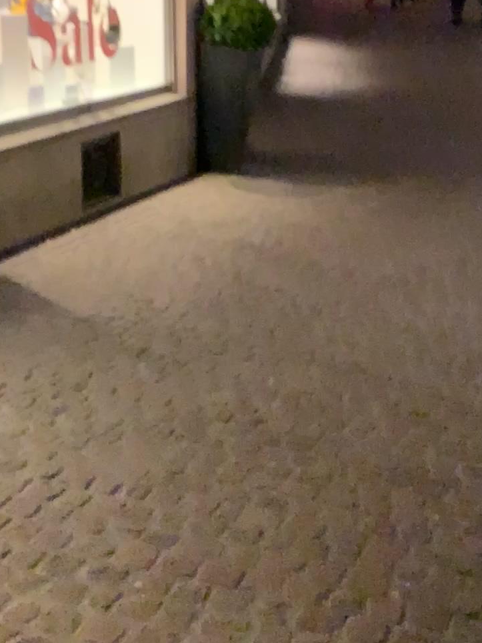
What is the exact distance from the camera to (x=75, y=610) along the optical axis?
8.32ft

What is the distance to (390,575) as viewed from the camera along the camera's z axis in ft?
9.10

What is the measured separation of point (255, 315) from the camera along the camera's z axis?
4912 mm

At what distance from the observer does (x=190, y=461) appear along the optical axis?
3382 millimetres

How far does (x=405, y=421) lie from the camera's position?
12.7 ft

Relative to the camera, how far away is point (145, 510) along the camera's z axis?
3032 millimetres

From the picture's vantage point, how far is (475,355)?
4.70m

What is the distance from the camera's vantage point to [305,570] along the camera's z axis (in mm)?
2771
